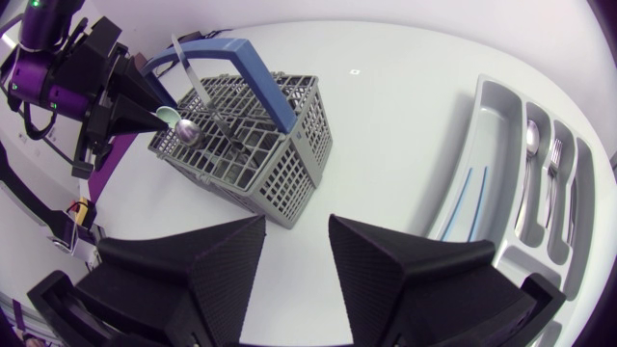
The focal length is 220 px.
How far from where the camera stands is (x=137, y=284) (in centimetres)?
4.3

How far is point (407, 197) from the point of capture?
24.5 centimetres

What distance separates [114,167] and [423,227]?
822 mm

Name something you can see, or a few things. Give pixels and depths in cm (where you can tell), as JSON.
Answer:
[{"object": "fork", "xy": [556, 159]}, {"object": "thin blue stick", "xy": [463, 193], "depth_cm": 21.8}, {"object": "spoon", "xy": [532, 145]}]

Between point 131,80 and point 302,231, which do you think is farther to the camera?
point 302,231

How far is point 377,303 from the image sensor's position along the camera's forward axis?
6.4 centimetres

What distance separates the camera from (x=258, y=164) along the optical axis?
194 millimetres

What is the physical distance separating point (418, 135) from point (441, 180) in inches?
3.06

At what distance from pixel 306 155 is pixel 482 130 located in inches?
10.95

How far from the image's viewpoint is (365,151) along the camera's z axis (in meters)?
0.297

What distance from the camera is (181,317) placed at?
4.1 centimetres

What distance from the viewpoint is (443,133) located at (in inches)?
10.72

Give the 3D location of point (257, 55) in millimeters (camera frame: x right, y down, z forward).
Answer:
(-30, -77, 142)

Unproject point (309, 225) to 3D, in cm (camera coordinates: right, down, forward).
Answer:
(1.3, 7.8, 26.5)

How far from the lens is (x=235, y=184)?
0.595ft

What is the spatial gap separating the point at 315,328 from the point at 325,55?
51.2cm

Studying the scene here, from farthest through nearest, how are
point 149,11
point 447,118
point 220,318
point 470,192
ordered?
point 149,11, point 447,118, point 470,192, point 220,318
